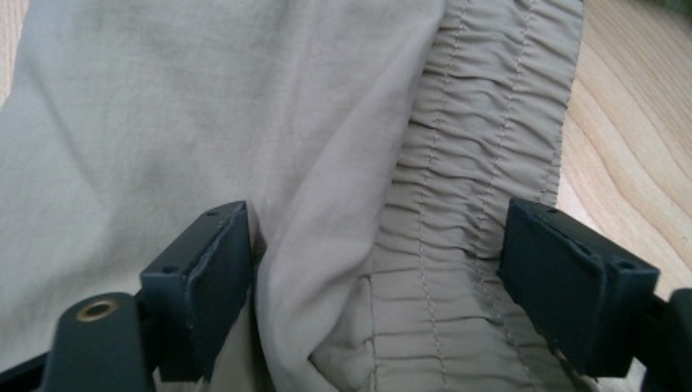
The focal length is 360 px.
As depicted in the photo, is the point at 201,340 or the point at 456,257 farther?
the point at 456,257

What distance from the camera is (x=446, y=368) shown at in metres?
0.087

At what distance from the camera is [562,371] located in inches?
3.31

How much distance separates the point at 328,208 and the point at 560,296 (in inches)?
2.19

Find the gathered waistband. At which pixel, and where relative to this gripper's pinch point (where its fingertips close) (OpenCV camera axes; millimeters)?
(457, 245), offset (24, 8, -9)

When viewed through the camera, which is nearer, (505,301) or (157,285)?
(157,285)

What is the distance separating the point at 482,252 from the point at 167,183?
9.7cm

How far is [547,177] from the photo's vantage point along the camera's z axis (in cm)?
10.5

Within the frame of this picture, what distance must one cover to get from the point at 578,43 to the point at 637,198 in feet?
0.191

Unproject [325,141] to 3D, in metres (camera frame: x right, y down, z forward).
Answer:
(-0.006, -0.016, 0.105)

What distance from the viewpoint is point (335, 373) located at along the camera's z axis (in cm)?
8.7

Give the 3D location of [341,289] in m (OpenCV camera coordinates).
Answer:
(-0.001, 0.024, 0.089)

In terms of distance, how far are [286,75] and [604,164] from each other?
4.68 inches

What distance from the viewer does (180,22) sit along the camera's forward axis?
0.126 m

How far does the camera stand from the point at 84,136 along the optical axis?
11.2 cm

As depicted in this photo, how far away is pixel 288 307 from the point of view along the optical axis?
0.276ft

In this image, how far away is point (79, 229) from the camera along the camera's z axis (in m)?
0.101
